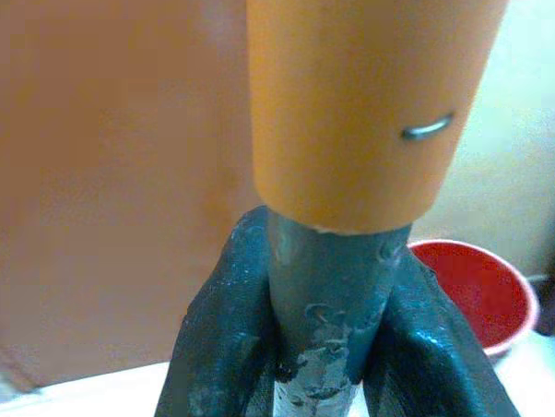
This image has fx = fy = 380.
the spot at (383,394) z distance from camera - 0.066 metres.
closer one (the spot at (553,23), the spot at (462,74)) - The spot at (462,74).
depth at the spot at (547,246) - 0.875 metres.
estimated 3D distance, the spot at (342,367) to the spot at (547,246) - 1.025 metres.
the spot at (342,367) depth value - 0.067 metres.
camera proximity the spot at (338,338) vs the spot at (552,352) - The spot at (338,338).
